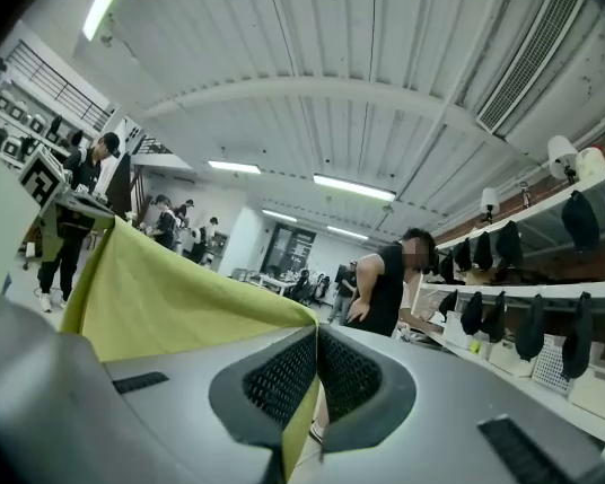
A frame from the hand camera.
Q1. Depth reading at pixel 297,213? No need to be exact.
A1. 16 ft

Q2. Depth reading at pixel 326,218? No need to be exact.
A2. 16 ft

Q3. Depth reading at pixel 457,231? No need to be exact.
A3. 6 ft

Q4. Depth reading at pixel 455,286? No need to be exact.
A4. 3 ft

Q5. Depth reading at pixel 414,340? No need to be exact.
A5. 4 ft

